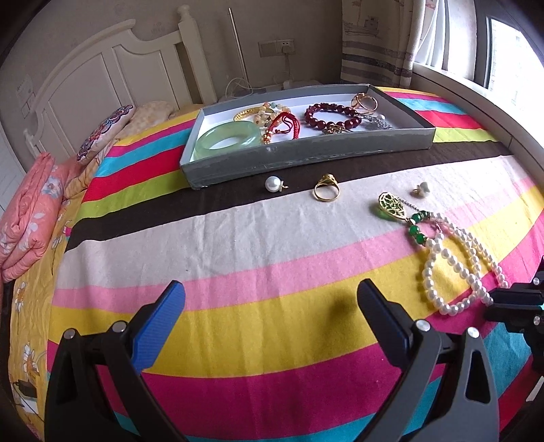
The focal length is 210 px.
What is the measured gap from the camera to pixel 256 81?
2.845ft

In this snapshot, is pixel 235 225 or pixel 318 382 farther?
pixel 235 225

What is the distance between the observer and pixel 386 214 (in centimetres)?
14.7

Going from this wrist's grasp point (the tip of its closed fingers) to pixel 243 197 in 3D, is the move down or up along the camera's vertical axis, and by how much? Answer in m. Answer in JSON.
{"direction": "up", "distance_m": 0.058}

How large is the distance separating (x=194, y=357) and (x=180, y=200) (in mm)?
145

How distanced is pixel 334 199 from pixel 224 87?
1012mm

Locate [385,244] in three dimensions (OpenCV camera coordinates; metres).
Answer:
(0.080, 0.015, 0.132)

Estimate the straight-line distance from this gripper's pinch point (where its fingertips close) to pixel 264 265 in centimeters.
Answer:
1.1

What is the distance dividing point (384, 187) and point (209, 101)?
3.293ft

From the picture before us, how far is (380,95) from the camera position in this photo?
9.98 inches

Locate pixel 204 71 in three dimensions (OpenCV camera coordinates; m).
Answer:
(-0.311, -0.715, 0.758)

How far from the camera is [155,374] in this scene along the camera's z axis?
0.312 ft

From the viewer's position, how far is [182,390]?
3.50 inches

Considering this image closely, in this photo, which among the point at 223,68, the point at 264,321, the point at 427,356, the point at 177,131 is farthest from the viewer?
the point at 223,68

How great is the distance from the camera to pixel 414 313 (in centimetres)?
9.8

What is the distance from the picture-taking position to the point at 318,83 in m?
0.83

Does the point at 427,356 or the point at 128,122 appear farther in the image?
the point at 128,122

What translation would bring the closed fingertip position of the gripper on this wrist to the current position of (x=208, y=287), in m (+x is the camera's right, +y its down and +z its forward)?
(-0.042, 0.008, 0.002)

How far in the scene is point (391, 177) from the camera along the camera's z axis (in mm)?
171

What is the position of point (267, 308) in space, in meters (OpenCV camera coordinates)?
(-0.002, 0.051, 0.119)

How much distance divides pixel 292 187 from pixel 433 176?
152 mm

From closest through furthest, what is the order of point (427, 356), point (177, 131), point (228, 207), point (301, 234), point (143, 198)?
point (427, 356) < point (301, 234) < point (228, 207) < point (143, 198) < point (177, 131)

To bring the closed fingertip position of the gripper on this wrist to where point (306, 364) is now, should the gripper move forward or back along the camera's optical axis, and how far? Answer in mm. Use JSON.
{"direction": "back", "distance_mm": 36}

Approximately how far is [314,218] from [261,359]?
105 mm

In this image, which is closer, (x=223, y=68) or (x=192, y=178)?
(x=192, y=178)

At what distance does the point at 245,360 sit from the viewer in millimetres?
100

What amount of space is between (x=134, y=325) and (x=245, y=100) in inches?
12.50
